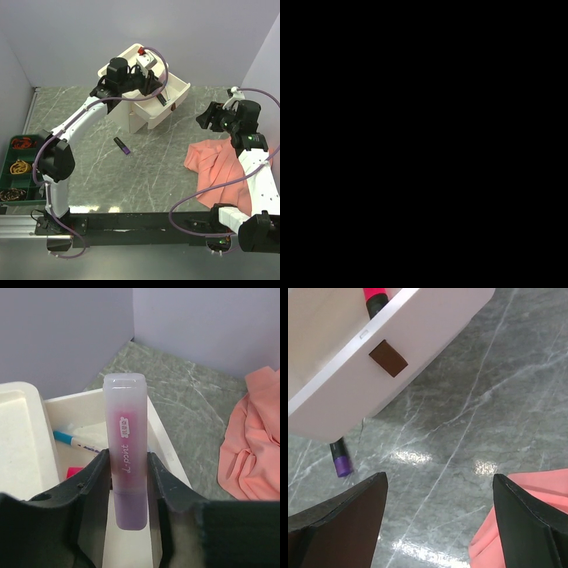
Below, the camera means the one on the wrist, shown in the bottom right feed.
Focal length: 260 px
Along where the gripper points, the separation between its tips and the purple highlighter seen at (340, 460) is 20 cm.
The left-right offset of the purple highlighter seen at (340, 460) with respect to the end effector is 19 cm to the left.
